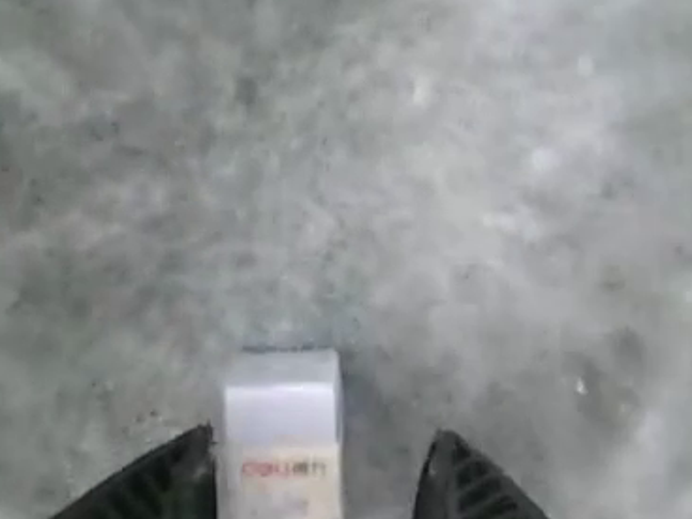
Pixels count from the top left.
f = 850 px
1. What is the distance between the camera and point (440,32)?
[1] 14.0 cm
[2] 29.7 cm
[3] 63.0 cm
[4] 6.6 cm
[1]
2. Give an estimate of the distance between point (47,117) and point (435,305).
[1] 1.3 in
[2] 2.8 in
[2]
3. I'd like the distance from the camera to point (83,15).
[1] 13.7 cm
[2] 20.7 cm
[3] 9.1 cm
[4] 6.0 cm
[1]
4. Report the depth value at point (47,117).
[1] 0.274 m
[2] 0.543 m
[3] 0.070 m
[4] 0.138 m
[4]
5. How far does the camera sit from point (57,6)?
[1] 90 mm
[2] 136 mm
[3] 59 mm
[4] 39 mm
[2]
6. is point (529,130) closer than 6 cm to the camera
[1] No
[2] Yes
[1]
